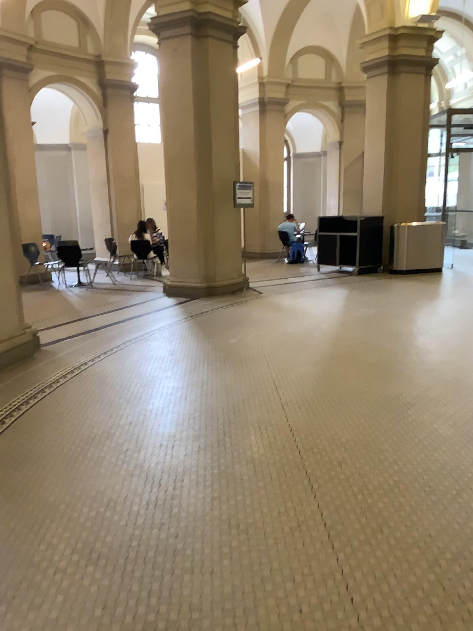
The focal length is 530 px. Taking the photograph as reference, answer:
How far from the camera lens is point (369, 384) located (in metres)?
4.22

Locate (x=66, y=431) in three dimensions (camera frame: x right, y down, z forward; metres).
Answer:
(-1.12, 0.77, 3.46)

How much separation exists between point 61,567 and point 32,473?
0.89 m

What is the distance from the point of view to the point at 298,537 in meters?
2.31

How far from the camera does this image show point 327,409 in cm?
373

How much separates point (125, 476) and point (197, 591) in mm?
991

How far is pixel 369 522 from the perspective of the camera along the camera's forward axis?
2.40m

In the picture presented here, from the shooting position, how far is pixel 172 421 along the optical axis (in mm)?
3588

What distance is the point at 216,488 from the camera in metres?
2.72

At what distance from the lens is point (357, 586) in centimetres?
200

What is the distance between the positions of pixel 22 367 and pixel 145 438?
211 centimetres

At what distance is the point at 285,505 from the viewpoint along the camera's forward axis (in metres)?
2.55

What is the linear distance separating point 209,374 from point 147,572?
8.22 ft

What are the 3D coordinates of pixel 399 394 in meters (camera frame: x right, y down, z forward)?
(1.23, 0.61, 4.00)

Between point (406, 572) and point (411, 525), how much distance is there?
0.33 m

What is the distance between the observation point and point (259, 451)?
3117 millimetres

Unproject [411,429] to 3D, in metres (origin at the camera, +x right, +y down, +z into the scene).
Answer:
(1.12, 0.74, 3.38)
